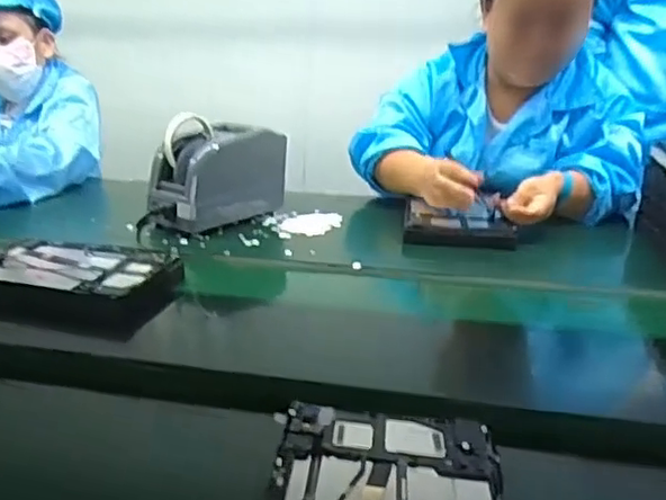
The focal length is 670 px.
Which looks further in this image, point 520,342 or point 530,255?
point 520,342

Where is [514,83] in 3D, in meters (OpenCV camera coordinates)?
(0.291, -0.267, 1.155)

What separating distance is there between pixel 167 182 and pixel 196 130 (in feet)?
0.293

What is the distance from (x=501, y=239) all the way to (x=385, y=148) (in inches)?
11.95

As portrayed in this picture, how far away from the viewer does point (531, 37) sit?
108.2 cm

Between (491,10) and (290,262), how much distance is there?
52.7cm

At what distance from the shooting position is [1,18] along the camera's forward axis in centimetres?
132.2

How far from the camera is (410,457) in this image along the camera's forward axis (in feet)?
1.549

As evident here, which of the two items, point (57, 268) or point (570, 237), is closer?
point (57, 268)

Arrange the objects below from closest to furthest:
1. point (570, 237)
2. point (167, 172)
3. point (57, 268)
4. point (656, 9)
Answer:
point (57, 268), point (167, 172), point (570, 237), point (656, 9)

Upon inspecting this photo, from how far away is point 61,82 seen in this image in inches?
54.64

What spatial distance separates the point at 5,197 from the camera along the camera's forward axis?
1.146 metres

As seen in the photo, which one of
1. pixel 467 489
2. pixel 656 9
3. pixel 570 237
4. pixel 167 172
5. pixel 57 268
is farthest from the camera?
pixel 656 9

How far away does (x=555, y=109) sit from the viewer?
45.16 inches

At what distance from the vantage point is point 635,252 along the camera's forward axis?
109.8 centimetres

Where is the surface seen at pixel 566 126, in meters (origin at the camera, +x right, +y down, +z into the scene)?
(0.369, -0.194, 1.138)

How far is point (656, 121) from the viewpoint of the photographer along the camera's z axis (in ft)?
4.441

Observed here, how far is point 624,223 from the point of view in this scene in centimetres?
111.0

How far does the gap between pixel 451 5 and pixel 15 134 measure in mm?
1468

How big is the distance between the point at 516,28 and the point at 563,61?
0.389 ft

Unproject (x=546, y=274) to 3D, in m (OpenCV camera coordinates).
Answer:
(0.329, 0.041, 1.086)

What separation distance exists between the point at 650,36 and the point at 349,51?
1.137 m

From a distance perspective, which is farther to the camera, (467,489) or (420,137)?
(420,137)
